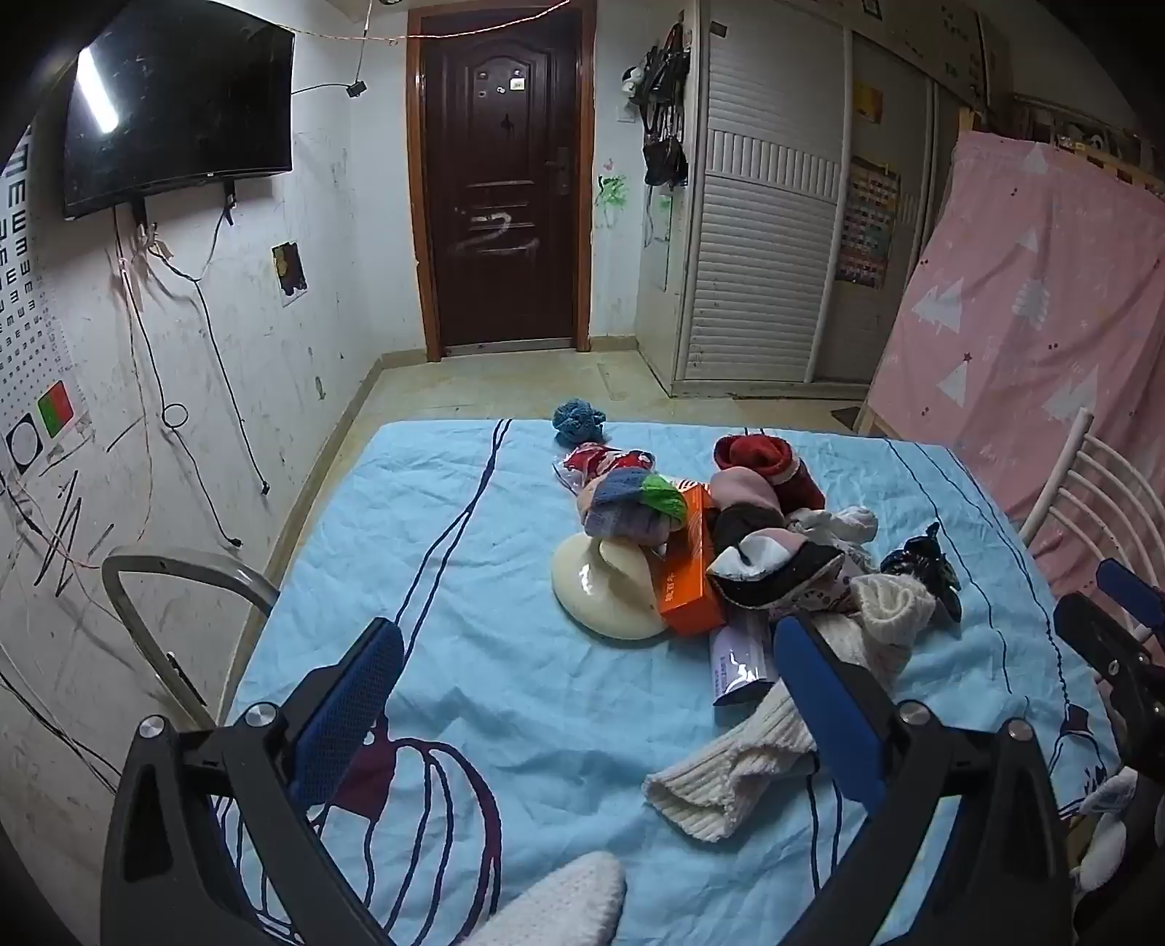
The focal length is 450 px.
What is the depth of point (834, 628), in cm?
16.8
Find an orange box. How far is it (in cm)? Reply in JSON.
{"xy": [689, 602], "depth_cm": 20.0}
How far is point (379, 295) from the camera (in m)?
2.035
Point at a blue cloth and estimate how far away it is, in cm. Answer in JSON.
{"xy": [560, 717], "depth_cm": 18.1}
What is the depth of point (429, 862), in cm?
12.4
